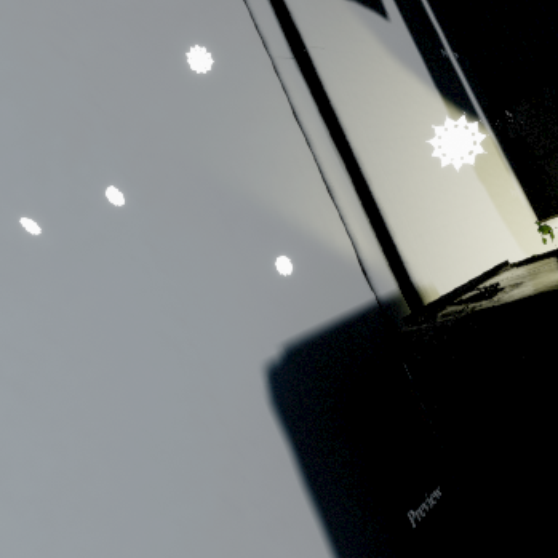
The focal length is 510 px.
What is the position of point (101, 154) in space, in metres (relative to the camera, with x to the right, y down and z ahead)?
(-1.44, -1.02, 3.94)

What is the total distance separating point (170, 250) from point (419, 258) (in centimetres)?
320

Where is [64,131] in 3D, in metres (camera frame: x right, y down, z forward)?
(-1.68, -1.16, 3.75)

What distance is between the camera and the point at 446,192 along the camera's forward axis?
7.31 m

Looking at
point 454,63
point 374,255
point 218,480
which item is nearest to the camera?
point 218,480

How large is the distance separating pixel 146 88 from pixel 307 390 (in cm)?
311

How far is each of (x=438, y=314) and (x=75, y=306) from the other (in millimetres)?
2542

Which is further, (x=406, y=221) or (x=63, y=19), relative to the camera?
(x=406, y=221)

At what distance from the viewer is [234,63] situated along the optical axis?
5514 millimetres

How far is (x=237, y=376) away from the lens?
4.22m

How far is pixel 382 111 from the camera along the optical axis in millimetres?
6853

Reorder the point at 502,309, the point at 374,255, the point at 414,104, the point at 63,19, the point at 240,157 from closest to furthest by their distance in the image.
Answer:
the point at 502,309
the point at 63,19
the point at 240,157
the point at 374,255
the point at 414,104

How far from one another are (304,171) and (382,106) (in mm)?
1877

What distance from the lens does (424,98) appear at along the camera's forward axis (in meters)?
7.87

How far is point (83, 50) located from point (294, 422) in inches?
145

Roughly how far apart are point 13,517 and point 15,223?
185 cm

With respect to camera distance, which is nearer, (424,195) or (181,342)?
(181,342)

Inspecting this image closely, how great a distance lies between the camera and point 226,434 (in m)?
3.96

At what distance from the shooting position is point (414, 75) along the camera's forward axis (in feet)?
25.9

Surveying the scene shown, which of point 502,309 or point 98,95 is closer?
point 502,309

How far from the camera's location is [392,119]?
6.97 metres

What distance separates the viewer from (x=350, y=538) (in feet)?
14.8

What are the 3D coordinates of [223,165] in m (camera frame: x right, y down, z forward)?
(-0.56, -1.10, 4.87)
